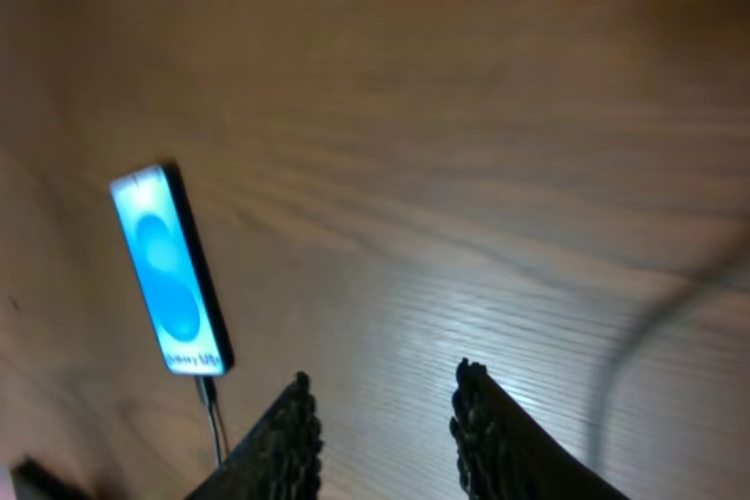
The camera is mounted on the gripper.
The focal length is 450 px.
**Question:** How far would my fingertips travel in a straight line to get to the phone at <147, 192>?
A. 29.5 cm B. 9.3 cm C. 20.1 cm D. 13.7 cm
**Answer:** A

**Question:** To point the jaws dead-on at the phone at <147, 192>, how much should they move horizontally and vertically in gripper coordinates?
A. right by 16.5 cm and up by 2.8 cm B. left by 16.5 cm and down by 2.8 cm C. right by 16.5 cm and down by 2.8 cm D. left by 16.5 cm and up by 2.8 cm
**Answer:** B

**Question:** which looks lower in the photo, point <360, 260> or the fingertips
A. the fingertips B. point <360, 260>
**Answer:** A

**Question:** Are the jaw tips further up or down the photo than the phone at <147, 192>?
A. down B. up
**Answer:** A

